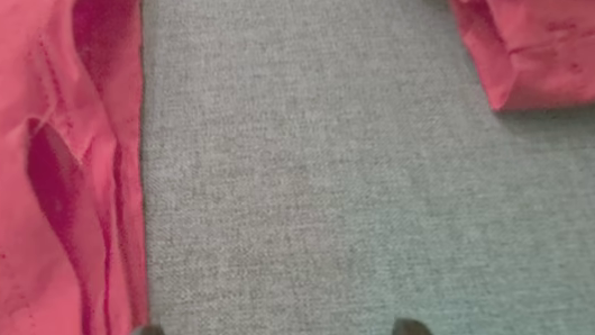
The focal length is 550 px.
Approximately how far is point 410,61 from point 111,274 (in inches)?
4.11

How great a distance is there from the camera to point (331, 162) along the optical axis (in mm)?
148

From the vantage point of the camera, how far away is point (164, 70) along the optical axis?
0.175 m

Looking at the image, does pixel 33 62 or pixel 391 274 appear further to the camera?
pixel 33 62

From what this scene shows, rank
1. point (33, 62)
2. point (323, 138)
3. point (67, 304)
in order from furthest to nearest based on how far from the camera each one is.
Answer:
point (33, 62)
point (323, 138)
point (67, 304)

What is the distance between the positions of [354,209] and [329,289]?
0.075 ft

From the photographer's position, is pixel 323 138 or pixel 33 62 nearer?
pixel 323 138

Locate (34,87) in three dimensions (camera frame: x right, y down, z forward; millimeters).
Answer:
(-78, -23, 169)

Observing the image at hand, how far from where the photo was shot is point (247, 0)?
0.198 meters

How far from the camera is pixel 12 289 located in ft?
0.391

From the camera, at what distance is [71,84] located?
0.161 metres

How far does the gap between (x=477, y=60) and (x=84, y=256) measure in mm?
117

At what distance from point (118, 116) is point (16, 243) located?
4.9 cm

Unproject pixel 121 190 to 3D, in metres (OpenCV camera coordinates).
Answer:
(-0.045, 0.006, 0.141)

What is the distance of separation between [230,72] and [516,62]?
0.255 feet

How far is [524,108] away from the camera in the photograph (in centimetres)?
15.2

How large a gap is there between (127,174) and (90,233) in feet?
0.066

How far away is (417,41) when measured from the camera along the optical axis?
179mm

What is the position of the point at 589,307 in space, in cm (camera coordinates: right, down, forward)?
(6.4, 3.0, 11.9)

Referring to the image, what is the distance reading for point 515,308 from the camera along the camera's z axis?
0.119 m

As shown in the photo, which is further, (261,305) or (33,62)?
(33,62)

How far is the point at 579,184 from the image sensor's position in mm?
140

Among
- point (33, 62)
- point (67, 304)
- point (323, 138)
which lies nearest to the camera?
point (67, 304)
